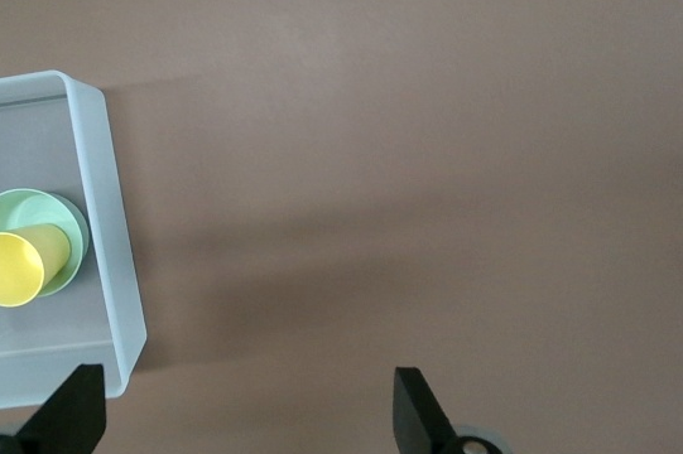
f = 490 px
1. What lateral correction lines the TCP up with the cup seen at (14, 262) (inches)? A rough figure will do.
Approximately 10 inches to the left.
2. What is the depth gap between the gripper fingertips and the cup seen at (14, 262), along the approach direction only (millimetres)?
316 millimetres or so.
